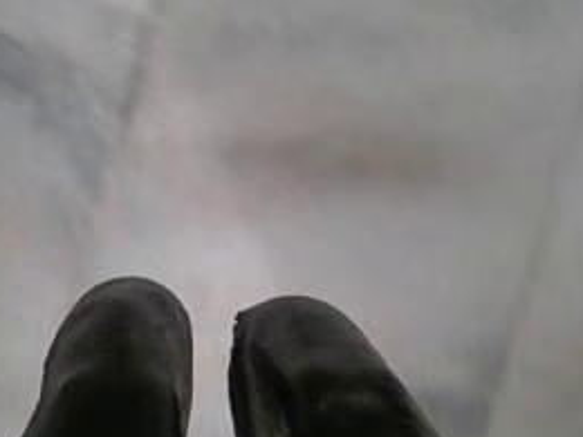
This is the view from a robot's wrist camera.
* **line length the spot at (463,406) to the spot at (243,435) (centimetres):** 62.9
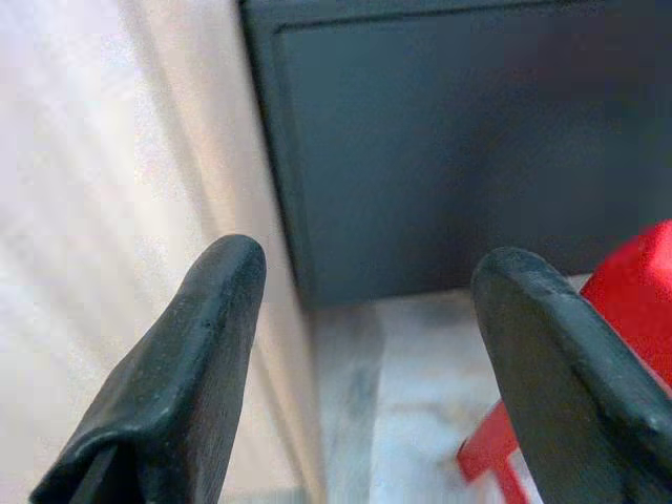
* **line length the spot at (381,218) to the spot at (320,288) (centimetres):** 11.9
